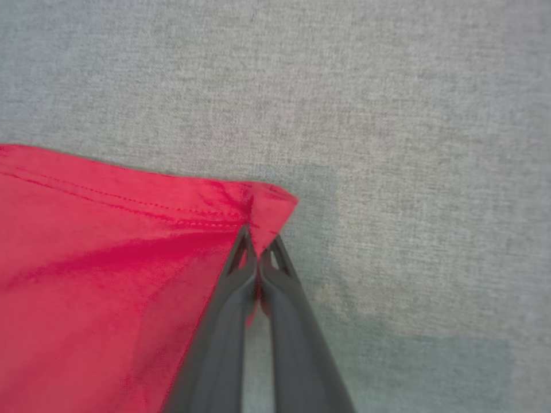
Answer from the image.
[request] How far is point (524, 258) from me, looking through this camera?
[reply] 11.4 cm.
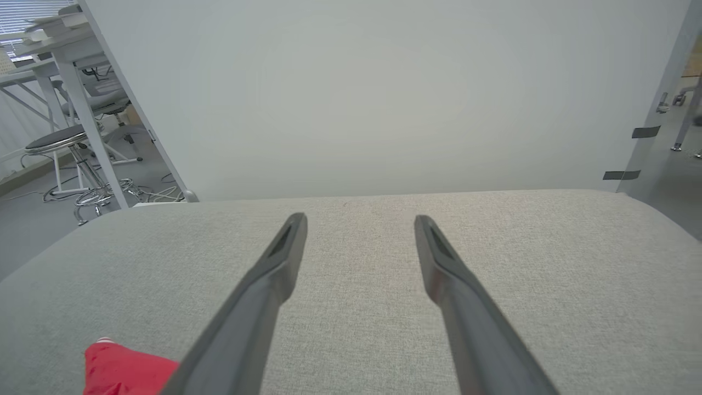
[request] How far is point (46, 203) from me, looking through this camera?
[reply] 181.5 cm.
